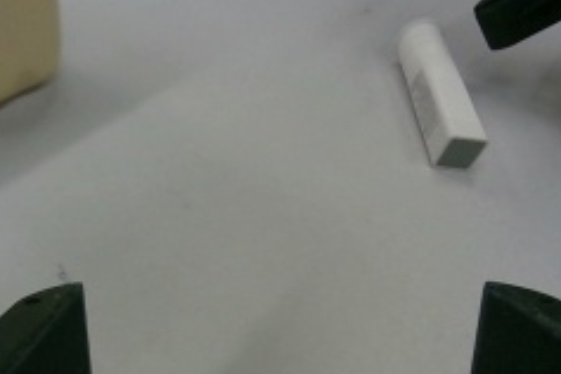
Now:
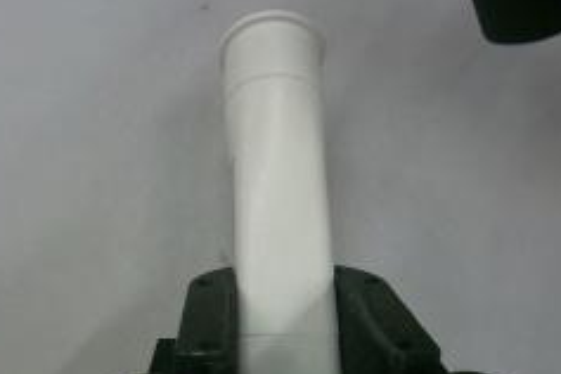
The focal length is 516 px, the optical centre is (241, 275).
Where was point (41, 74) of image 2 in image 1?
[289, 28]
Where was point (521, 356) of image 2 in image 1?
[552, 177]
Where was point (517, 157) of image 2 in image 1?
[545, 102]
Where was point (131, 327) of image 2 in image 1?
[356, 131]
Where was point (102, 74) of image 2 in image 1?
[321, 33]
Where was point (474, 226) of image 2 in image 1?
[524, 125]
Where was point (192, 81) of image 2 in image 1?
[368, 43]
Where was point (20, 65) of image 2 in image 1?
[277, 22]
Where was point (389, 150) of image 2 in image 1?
[476, 88]
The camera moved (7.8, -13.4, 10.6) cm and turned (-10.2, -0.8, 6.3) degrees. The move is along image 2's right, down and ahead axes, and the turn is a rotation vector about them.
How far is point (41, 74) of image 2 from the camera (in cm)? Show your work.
Match in image 1: (289, 28)
Lens distortion: small
Corrected for the turn = (289, 28) rotated by (10.2, 0.8, -6.3) degrees = (266, -102)
Shift in x = 266 - 41 = 225 px
Pixels from centre = 266 - 241 = 25 px
Depth = (focal length × move right - pixels from centre × move ahead) / shift = (516 × 7.8 - 25 × 10.6) / 225 = (4024.8 - 265) / 225 = 3759.8 / 225 = 16.7 cm
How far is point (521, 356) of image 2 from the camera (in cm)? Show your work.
Match in image 1: (552, 177)
Lens distortion: small
Corrected for the turn = (552, 177) rotated by (10.2, 0.8, -6.3) degrees = (562, 39)
Shift in y = 39 - 356 = -317 px
Pixels from centre = 39 - 275 = -236 px
Depth = (focal length × move down - pixels from centre × move ahead) / shift = (516 × (-13.4) - (-236) × 10.6) / (-317) = (-6914.4 - (-2501.6)) / (-317) = -4412.8 / (-317) = 13.9 cm
